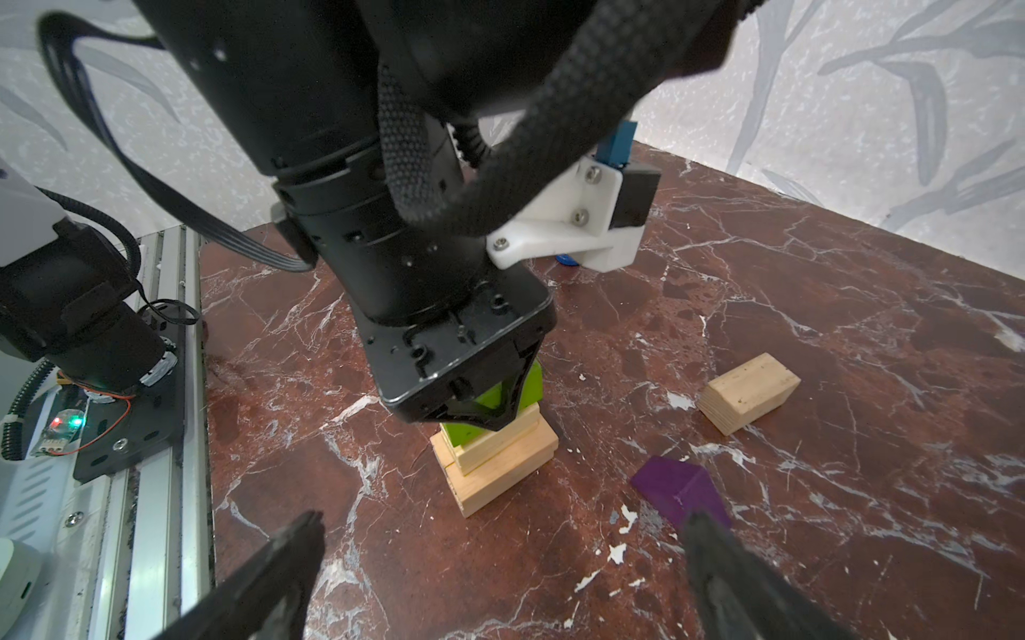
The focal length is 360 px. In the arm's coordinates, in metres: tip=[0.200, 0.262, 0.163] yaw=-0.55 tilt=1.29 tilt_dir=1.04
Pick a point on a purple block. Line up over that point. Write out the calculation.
Purple block: at (674, 485)
Where the gripper would land: (517, 638)
Offset right in the picture ≈ 0.102 m
Offset up in the picture ≈ 0.064 m
Picture right, in the arm's axes = (cos(yaw), sin(yaw)) = (cos(-0.55), sin(-0.55)) = (0.853, -0.523)
Picture up, in the arm's axes = (-sin(yaw), cos(yaw)) = (0.523, 0.853)
Move = offset right × picture right + offset up × picture up = 0.102 × (0.853, -0.523) + 0.064 × (0.523, 0.853) = (0.120, 0.001) m
New position = tip + move = (0.200, 0.262) + (0.120, 0.001) = (0.320, 0.263) m
Length of the move = √(0.120² + 0.001²) = 0.120 m
Lined up before moving (within 0.02 m)? 0.120 ≥ 0.02, so no
